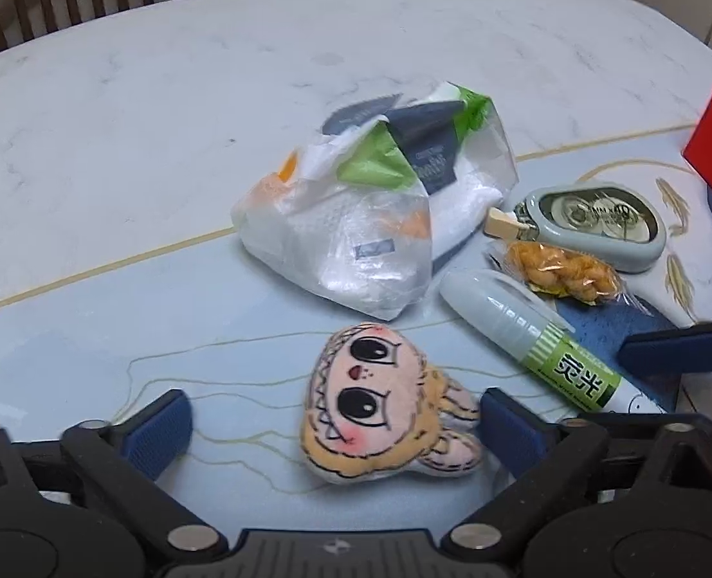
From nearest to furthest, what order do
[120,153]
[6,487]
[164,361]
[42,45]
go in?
[6,487], [164,361], [120,153], [42,45]

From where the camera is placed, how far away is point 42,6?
69.1 cm

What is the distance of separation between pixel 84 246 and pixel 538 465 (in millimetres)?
199

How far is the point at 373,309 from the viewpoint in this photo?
17.5cm

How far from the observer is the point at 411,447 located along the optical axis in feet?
0.406

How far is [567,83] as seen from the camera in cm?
31.1

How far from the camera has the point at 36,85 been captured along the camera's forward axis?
0.904 ft

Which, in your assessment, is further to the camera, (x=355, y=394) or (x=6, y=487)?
(x=355, y=394)

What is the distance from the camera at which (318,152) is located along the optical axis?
0.160 metres

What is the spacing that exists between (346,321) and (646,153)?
23.9cm

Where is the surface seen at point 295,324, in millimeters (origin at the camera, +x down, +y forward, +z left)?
(13, 179, 22)

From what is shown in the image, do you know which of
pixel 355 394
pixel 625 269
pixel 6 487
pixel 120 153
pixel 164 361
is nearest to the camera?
pixel 6 487

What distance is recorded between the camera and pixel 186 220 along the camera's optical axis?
20.5 centimetres

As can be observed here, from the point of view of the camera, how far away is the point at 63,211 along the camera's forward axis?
0.672 ft

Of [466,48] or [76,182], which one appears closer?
[76,182]

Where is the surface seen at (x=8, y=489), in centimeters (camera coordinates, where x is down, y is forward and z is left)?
(3.4, 5.9, 5.7)

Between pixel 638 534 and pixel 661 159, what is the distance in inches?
11.73

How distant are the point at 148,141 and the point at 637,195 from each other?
264mm

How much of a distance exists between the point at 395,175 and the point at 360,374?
0.075 meters

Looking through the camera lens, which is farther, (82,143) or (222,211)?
(82,143)

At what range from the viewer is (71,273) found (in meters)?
0.184

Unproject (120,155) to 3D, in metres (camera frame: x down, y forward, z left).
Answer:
(-0.072, 0.231, 0.126)

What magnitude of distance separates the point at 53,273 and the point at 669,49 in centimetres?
60.4
